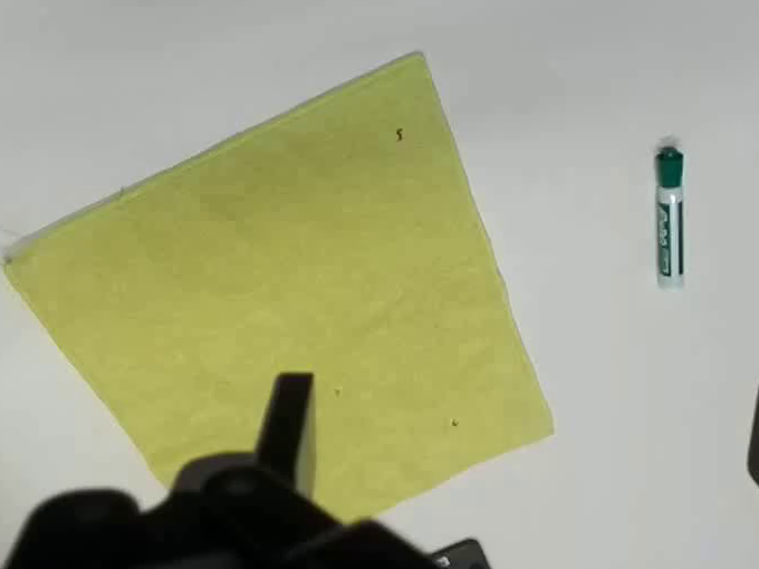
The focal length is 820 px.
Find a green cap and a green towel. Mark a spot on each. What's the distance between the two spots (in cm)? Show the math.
Green cap: pixel (669, 158), depth ≈ 60.6 cm
Green towel: pixel (291, 257), depth ≈ 59.7 cm
Difference in the image plane ≈ 28.8 cm
Depth difference = 60.6 − 59.7 = 0.9 cm
Straight-line distance = √(difference in the image plane² + depth difference²) = √(28.8² + 0.9²) = 28.8 cm
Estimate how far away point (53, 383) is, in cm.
61.9
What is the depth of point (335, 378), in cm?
65.9
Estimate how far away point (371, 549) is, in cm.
9.3
